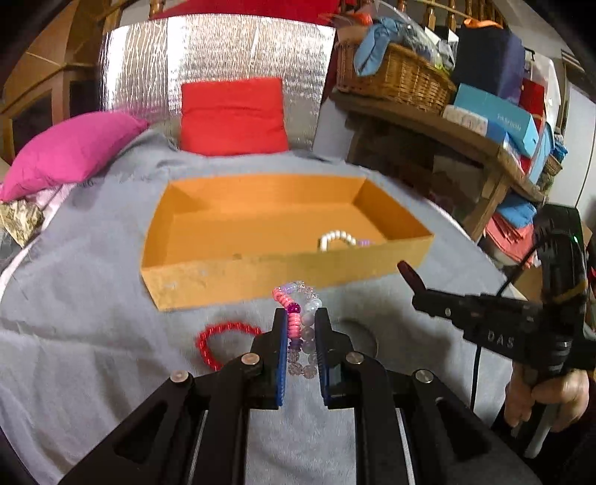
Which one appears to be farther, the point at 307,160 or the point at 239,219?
the point at 307,160

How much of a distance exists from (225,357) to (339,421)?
0.117m

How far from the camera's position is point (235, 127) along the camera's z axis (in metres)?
0.693

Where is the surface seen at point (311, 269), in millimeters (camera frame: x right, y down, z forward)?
(14, 14, 239)

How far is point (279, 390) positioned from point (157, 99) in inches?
41.17

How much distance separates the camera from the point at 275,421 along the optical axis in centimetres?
15.2

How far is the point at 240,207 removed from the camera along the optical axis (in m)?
0.377

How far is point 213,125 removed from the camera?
2.192ft

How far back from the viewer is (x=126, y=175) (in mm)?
402

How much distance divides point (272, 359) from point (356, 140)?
1.212 m

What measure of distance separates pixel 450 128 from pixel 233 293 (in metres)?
0.626

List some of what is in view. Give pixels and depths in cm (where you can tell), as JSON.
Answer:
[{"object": "pink-and-clear beaded bracelet", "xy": [298, 328]}, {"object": "orange box", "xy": [260, 269], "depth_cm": 21.6}]

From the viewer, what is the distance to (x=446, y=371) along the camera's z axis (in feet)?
0.635

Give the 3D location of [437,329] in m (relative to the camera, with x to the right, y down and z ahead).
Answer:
(0.176, 0.092, 0.238)

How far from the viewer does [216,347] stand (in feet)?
0.641

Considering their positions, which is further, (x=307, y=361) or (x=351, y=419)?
(x=351, y=419)

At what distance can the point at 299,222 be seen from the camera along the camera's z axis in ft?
1.220

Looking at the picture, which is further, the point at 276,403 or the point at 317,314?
the point at 317,314
